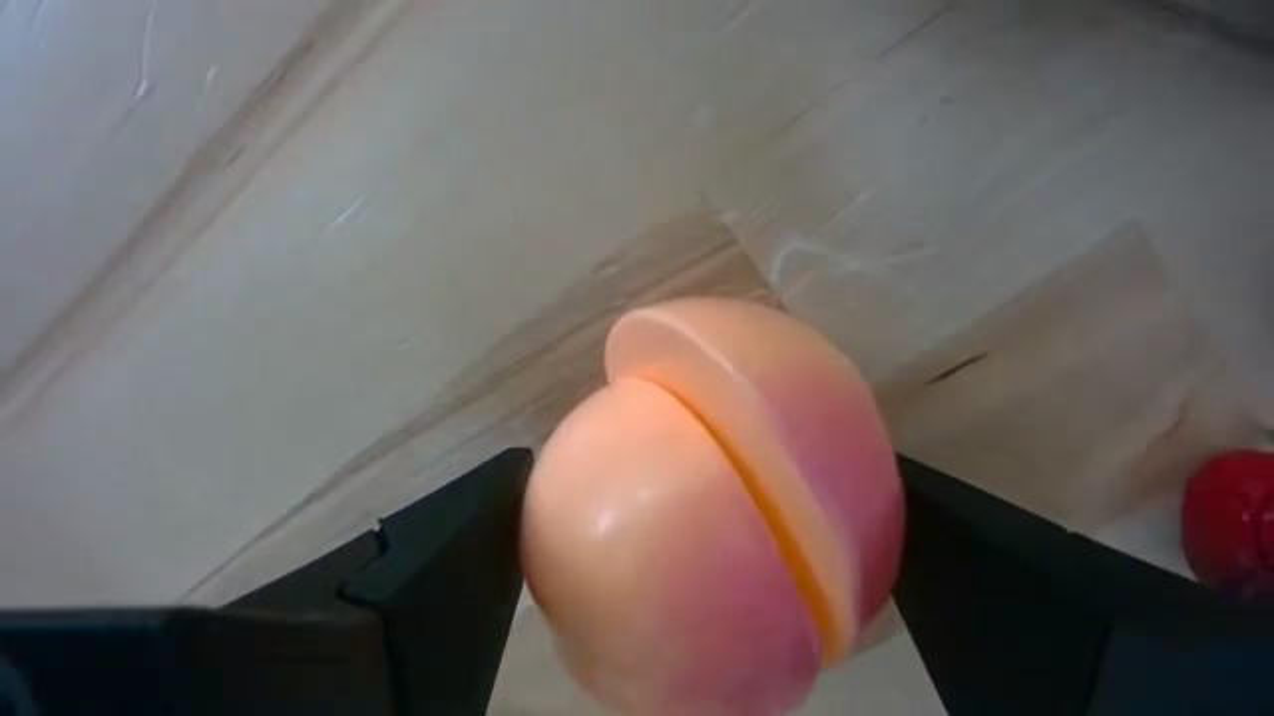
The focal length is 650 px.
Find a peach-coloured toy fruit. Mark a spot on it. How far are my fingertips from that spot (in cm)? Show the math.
Where the fingertips would meet: at (702, 477), depth ≈ 11.0 cm
Peach-coloured toy fruit: at (707, 500), depth ≈ 7.9 cm
Forward = object depth - fingertip depth = 7.9 - 11.0 = -3.1 cm
Right of the fingertips ≈ -0.2 cm
Down from the fingertips ≈ -0.2 cm
Straight-line distance = √(forward² + right² + down²) = √((-3.1)² + (-0.2)² + (-0.2)²) = 3.1 cm
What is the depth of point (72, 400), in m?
0.127
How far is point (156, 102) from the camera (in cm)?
10.7
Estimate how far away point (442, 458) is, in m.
0.119
